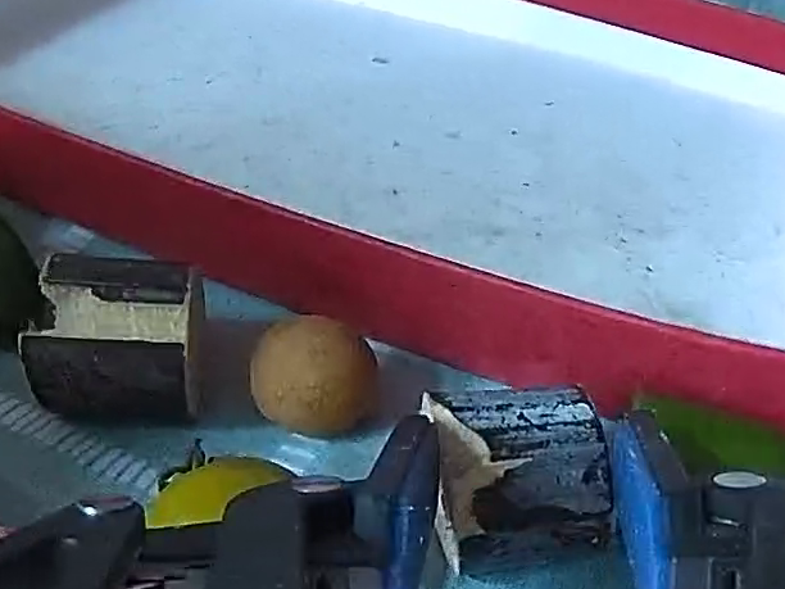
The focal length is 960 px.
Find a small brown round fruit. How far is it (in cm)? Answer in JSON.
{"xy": [313, 374], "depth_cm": 18.9}
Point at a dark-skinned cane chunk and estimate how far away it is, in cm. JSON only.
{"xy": [535, 467], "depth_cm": 13.6}
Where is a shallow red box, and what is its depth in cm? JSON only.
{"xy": [227, 198], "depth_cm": 21.0}
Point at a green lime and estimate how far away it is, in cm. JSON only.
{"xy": [715, 442], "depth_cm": 19.3}
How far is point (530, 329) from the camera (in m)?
0.203
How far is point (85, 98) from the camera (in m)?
0.299
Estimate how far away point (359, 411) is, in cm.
19.6
